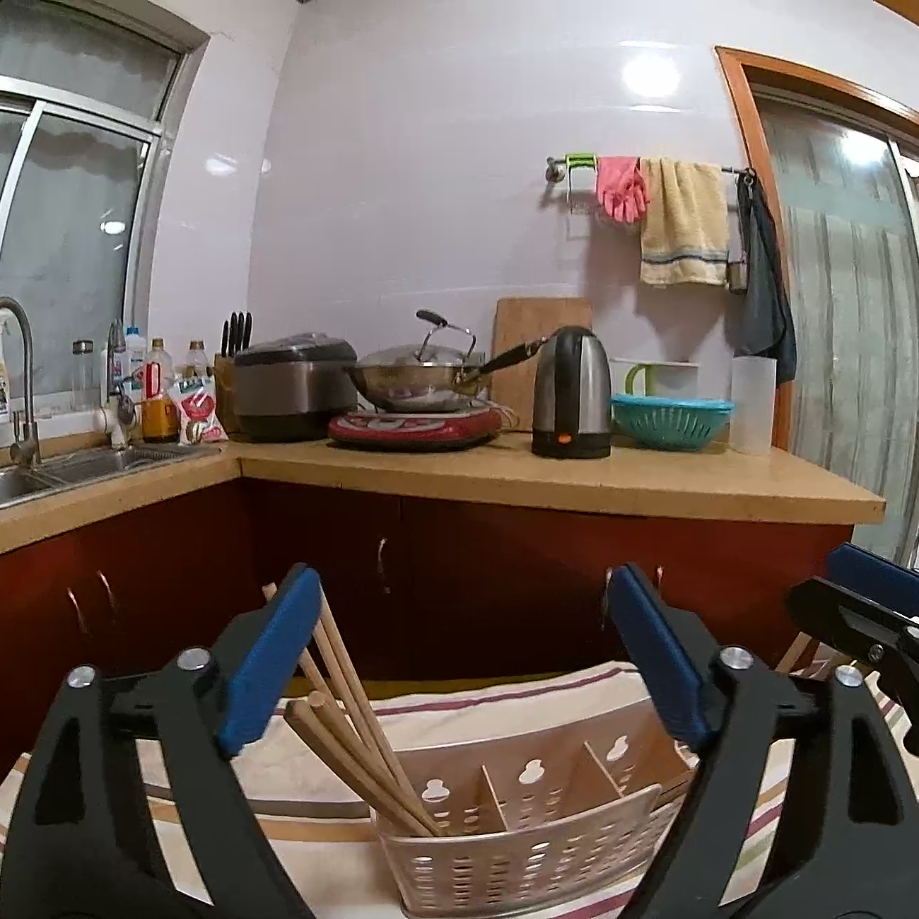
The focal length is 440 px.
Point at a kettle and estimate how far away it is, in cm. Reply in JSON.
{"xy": [574, 384], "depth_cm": 70.3}
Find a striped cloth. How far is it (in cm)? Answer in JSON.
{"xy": [331, 818], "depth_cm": 24.6}
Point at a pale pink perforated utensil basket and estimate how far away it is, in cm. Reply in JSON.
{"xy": [551, 815], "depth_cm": 21.3}
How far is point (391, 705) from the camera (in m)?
0.412
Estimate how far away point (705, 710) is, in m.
0.064
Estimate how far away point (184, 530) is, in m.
0.631
